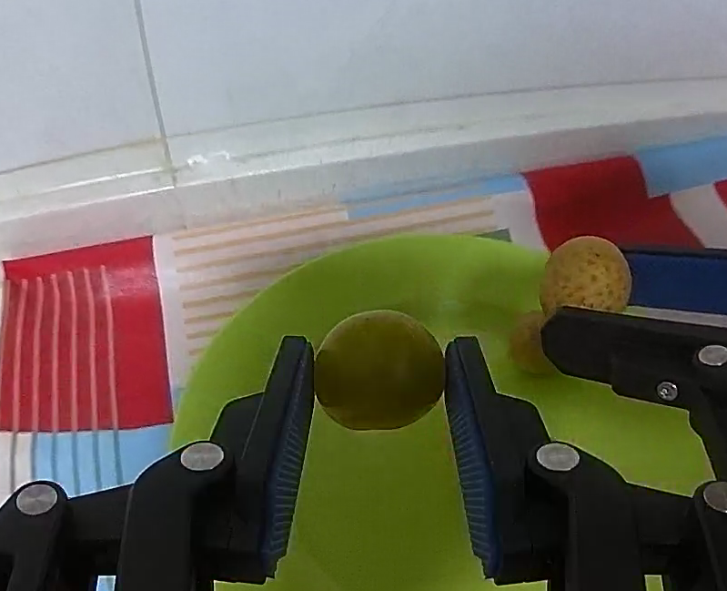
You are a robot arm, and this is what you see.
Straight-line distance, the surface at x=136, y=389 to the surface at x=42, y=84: 14.2 centimeters.
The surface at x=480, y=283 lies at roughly 25.7 centimeters from the camera.
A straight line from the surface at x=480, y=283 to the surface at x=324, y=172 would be 9.5 centimeters long.
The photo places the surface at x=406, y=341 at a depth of 11.6 centimeters.
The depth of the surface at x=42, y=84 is 20.6 centimeters.
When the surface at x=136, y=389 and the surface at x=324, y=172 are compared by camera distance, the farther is the surface at x=324, y=172.
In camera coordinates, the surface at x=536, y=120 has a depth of 29.4 centimeters.
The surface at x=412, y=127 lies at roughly 28.2 centimeters from the camera.
